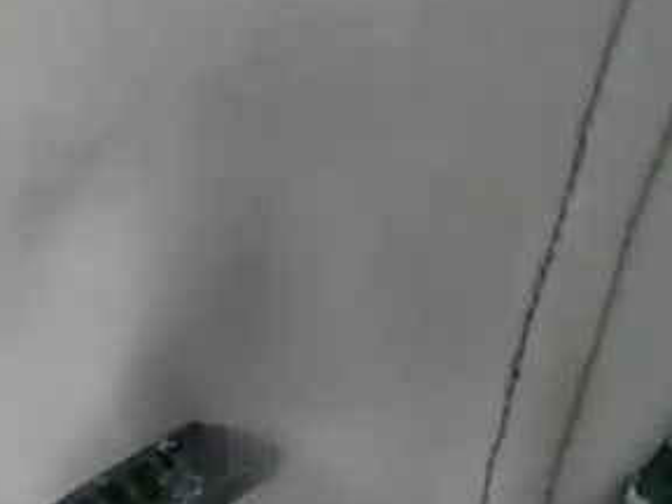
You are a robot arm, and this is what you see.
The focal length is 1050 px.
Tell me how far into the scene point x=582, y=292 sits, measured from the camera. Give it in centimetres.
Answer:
I'd estimate 11.2 centimetres.
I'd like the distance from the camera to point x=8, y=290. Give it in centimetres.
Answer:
About 11.6 centimetres.
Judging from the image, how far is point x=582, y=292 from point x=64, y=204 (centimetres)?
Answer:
I get 5.6 centimetres.
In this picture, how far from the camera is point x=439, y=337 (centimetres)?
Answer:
Around 11.7 centimetres.
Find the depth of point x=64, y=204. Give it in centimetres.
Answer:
About 11.1 centimetres.
